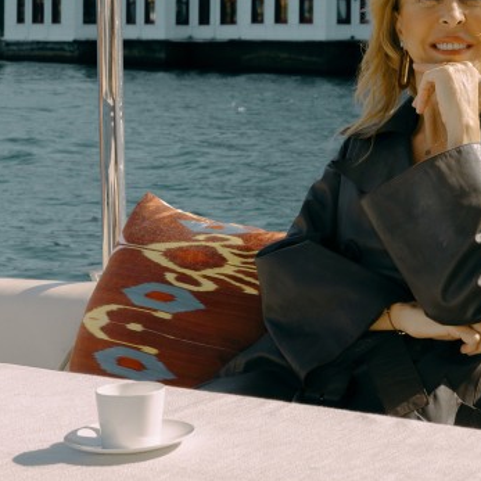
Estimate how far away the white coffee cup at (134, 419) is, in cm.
99.5
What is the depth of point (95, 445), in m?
1.024
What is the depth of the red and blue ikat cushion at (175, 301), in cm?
174.8
